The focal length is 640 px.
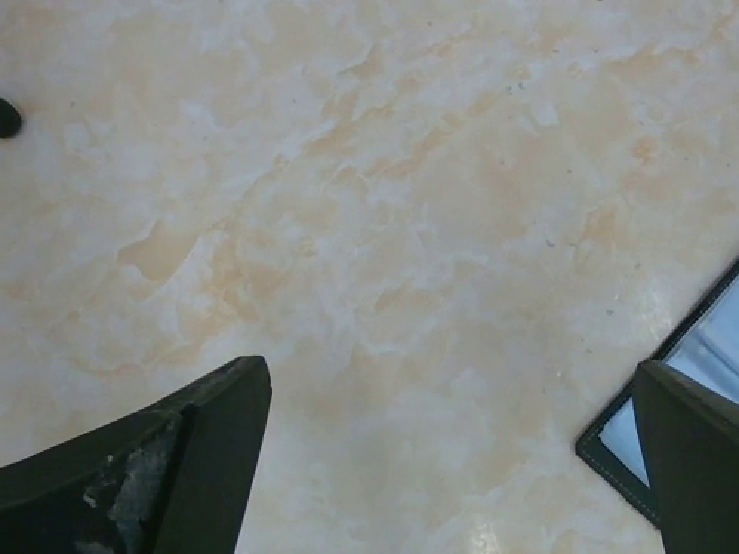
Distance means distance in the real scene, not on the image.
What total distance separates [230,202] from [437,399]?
0.149m

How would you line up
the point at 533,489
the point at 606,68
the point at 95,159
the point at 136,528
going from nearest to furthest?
the point at 136,528 < the point at 533,489 < the point at 606,68 < the point at 95,159

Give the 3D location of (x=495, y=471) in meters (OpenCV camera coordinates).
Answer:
(0.062, 0.096, 0.308)

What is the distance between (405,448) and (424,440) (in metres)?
0.010

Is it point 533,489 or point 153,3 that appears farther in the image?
point 153,3

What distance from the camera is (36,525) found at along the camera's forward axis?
0.071 meters

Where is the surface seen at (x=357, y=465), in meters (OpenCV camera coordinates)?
(-0.005, 0.093, 0.316)

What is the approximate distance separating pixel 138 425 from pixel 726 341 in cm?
28.8

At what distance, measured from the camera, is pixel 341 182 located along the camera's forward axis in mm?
343

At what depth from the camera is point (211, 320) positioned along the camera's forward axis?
33.8 cm

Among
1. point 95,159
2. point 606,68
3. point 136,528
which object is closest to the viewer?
point 136,528

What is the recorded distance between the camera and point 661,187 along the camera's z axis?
1.057 ft

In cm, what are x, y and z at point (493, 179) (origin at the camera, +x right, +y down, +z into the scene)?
(6.6, -5.1, 33.4)

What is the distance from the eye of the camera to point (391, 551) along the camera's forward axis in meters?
0.307

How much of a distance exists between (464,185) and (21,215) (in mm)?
234

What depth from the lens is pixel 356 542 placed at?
1.018 ft

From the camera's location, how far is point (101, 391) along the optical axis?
33.8cm

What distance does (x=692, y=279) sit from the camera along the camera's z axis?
312 mm

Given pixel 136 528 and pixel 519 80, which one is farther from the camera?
pixel 519 80

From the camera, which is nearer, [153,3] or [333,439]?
[333,439]

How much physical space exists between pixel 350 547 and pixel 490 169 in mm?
204

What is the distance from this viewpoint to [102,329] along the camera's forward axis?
34.4 cm

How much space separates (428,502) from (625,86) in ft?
0.792
